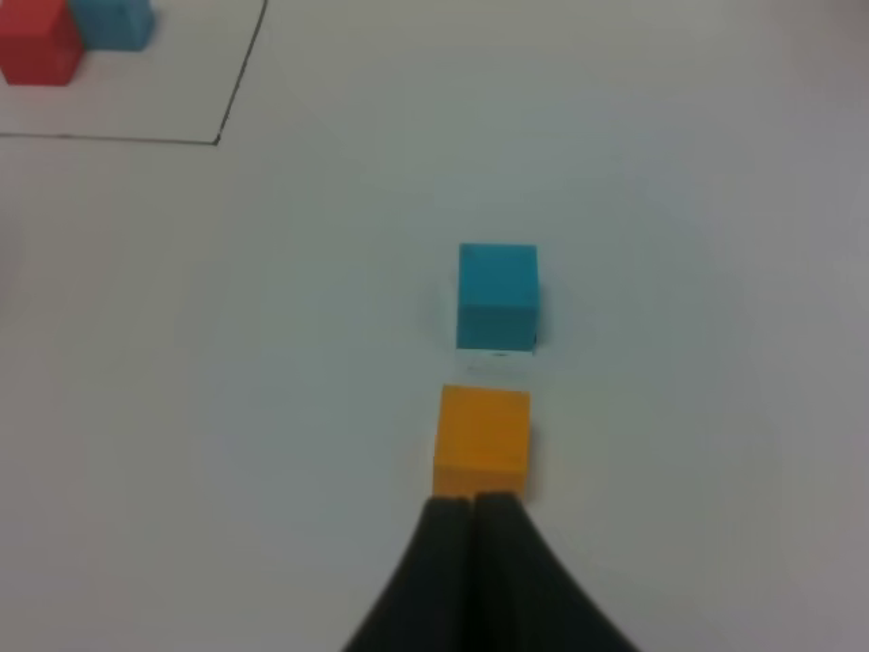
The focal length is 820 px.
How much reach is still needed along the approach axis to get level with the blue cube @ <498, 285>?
About 11.3 inches.

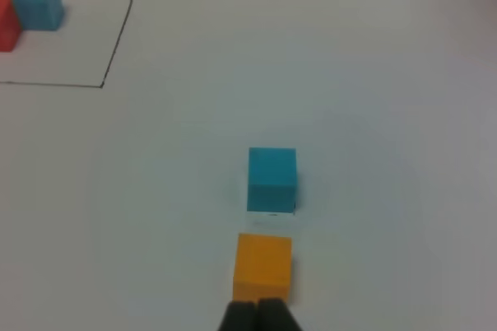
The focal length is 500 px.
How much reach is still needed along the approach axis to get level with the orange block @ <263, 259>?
About 8.6 inches.

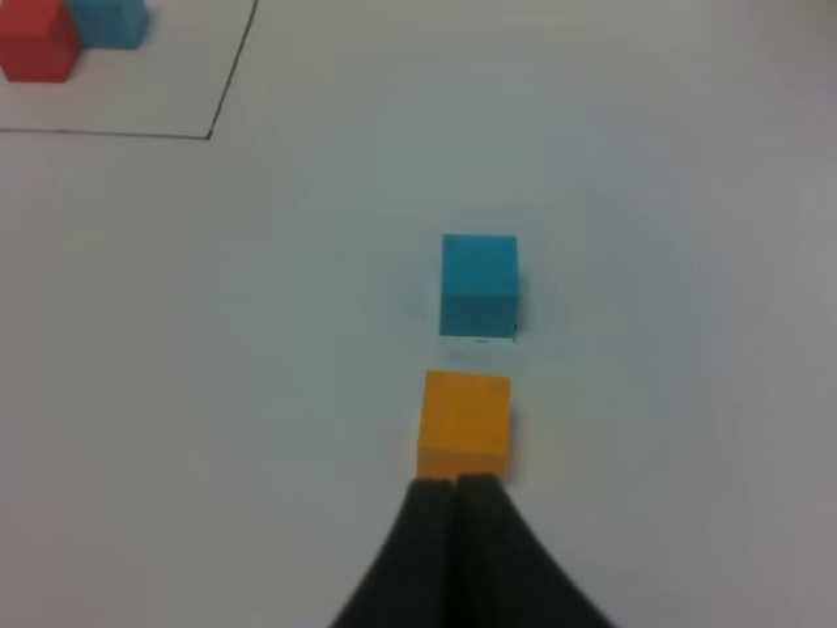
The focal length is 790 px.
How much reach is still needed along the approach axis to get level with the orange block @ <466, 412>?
About 8.6 inches.

